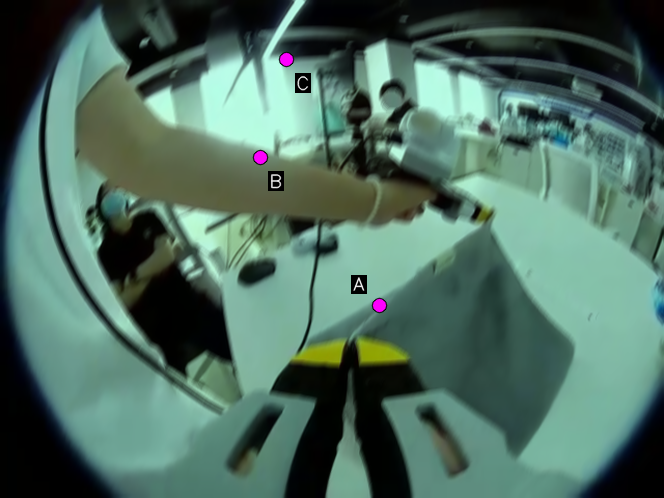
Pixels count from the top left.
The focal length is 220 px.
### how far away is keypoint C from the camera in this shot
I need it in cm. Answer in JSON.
{"result_cm": 332.6}

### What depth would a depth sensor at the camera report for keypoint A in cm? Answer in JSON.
{"result_cm": 38.1}

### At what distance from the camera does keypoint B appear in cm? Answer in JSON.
{"result_cm": 16.8}

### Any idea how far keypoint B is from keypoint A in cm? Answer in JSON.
{"result_cm": 31.3}

